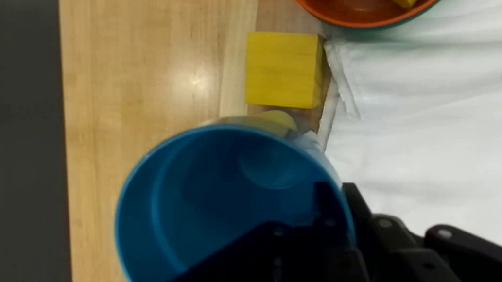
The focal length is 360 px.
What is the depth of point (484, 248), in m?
0.112
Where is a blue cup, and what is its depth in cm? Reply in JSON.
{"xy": [220, 189], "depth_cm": 22.1}
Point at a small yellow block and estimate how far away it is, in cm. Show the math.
Pixel: (281, 71)
Opposite edges: (283, 106), (287, 33)
Size in pixels = √((287 − 283)² + (106 − 33)²) = 73 px
Physical size ≈ 5.0 cm
Depth = focal length × physical size ÷ size in pixels = 360 × 5.0 ÷ 73 = 24.7 cm
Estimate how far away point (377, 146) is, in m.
0.291
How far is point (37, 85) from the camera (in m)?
0.466
